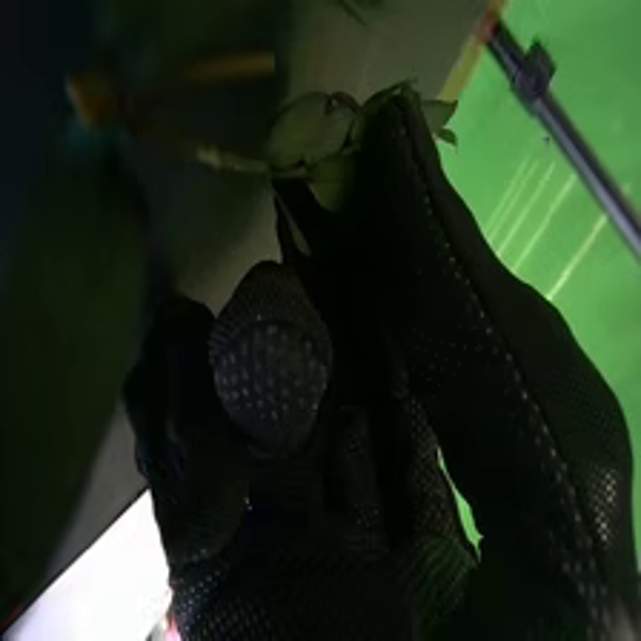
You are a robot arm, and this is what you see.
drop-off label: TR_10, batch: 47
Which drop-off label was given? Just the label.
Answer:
TR_10
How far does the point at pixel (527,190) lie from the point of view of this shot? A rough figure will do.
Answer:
Roughly 109 centimetres.
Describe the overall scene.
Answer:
A dark, mesh-textured black glove or gripper fills the middle of the view, with some pale green leaves at its tip. A bright green surface with light streaks and a dark rod is on the right. The left side is dark and blurry, with a bright white patch at the lower left.
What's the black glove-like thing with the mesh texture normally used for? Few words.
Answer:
Covering and protecting a hand
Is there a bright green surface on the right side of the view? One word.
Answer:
Yes
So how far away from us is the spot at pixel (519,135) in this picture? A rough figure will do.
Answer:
Roughly 107 centimetres.
